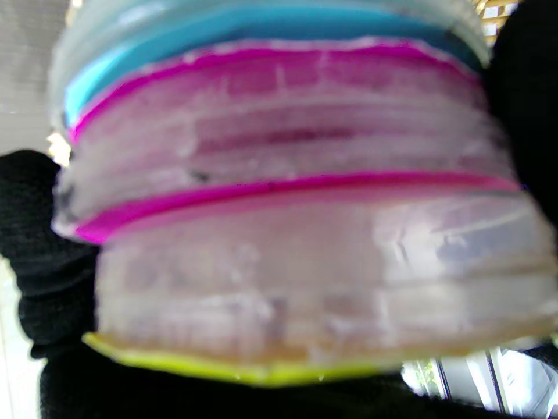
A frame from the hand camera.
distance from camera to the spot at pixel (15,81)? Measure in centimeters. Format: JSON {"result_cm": 19.7}
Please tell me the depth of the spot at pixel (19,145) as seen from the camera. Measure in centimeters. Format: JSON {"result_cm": 28.0}
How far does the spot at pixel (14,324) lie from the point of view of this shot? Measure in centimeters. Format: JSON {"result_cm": 39.1}
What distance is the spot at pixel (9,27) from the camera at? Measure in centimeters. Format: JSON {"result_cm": 15.7}
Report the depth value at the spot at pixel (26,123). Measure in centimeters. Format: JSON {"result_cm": 24.8}
